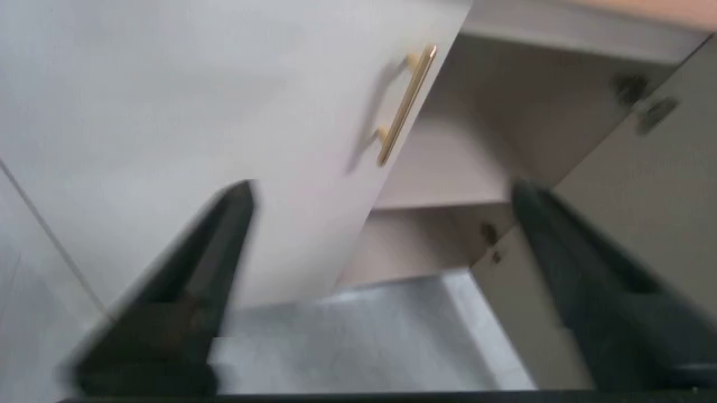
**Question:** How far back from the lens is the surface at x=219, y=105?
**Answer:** 0.325 m

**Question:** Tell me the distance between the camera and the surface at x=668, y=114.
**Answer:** 0.458 m

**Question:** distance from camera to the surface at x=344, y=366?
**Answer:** 0.824 m

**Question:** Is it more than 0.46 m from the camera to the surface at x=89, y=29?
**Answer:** no

